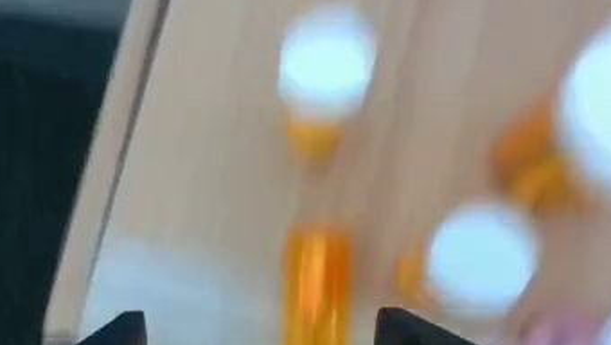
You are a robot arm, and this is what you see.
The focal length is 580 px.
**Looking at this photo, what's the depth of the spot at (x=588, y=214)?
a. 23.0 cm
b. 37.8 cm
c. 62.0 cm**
a.

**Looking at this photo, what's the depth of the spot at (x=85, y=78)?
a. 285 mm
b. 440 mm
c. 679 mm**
c.

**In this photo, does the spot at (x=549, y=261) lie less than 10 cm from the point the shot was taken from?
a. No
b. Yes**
a.

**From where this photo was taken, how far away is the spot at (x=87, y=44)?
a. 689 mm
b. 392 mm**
a.

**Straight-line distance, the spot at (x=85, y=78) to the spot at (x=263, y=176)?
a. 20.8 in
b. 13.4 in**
a.

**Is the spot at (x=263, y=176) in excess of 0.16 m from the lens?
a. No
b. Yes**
b.

